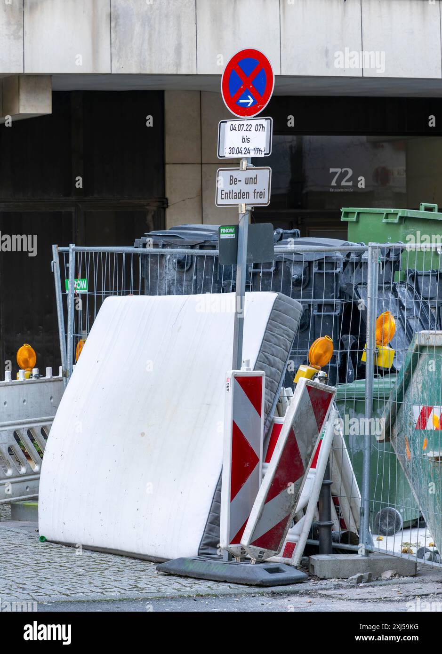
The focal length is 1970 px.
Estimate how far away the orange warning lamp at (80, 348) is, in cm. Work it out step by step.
Edge pixels: (83, 339), (75, 360)
True size ≈ 20.7 cm
Size in pixels = √((83 - 75)² + (360 - 339)²) = 22 px
Depth = focal length · true size / size in pixels = 1970 · 20.7 / 22 = 1853.6 cm
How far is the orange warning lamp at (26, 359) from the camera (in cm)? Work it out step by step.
Edge pixels: (26, 343), (26, 379)
True size ≈ 33.1 cm
Size in pixels = 379 - 343 = 36 px
Depth = focal length · true size / size in pixels = 1970 · 33.1 / 36 = 1811.3 cm
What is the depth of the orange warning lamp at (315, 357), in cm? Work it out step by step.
Edge pixels: (322, 337), (296, 383)
True size ≈ 36.8 cm
Size in pixels = √((322 - 296)² + (383 - 337)²) = 53 px
Depth = focal length · true size / size in pixels = 1970 · 36.8 / 53 = 1367.8 cm
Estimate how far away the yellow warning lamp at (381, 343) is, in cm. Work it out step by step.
Edge pixels: (392, 314), (375, 364)
True size ≈ 36.4 cm
Size in pixels = √((392 - 375)² + (364 - 314)²) = 53 px
Depth = focal length · true size / size in pixels = 1970 · 36.4 / 53 = 1353.0 cm
